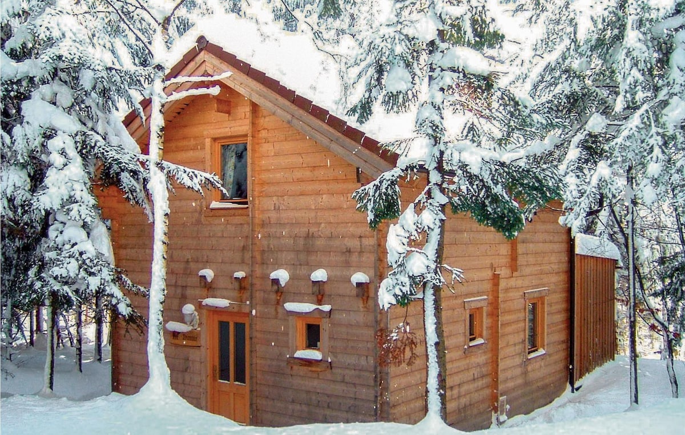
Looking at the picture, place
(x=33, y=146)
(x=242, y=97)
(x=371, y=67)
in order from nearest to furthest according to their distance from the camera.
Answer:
(x=371, y=67), (x=33, y=146), (x=242, y=97)

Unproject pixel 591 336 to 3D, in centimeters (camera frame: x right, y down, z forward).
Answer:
(617, 296, 1471)

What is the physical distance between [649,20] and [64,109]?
27.6ft

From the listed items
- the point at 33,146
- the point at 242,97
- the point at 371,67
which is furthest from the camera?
the point at 242,97

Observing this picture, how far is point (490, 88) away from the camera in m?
6.61

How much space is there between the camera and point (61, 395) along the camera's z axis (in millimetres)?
11844

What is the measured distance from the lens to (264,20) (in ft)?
45.3

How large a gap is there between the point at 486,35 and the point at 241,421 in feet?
23.4

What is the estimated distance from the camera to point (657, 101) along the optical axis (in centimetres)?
833

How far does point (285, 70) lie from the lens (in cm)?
1077

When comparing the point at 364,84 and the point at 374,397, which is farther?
the point at 374,397

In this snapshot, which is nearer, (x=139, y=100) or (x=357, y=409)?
(x=357, y=409)

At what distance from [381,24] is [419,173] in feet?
7.68

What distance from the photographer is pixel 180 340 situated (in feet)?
34.4

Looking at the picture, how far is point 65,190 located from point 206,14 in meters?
10.5

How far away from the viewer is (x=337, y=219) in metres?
8.78

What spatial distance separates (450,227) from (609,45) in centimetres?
365

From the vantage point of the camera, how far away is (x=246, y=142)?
1005 cm

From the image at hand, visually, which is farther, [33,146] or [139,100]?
[139,100]

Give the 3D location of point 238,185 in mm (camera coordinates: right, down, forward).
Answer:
(-1775, -557, 10156)

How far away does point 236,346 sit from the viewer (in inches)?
398

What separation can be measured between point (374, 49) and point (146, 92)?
4.01 metres

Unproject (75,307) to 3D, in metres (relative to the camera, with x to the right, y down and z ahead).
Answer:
(-3.85, 1.29, 8.55)
